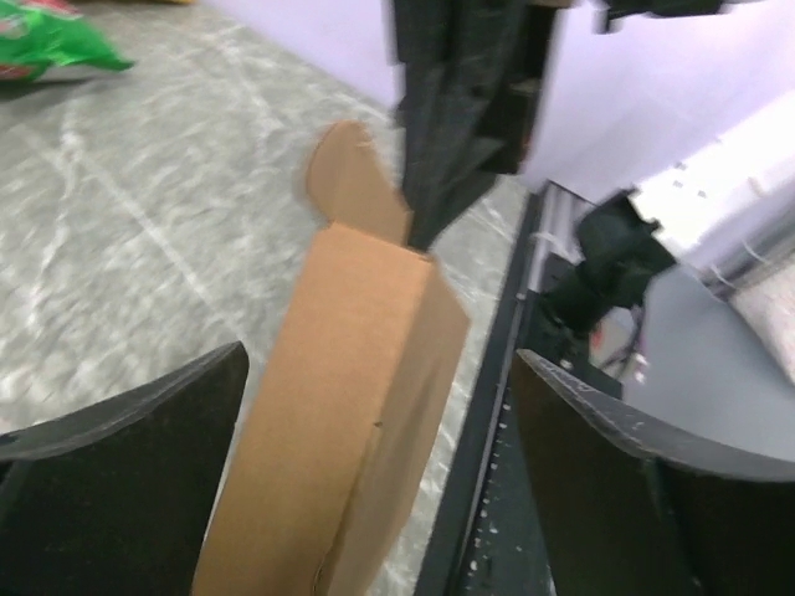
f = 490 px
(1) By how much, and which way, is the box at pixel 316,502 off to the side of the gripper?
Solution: 0.5 inches to the left
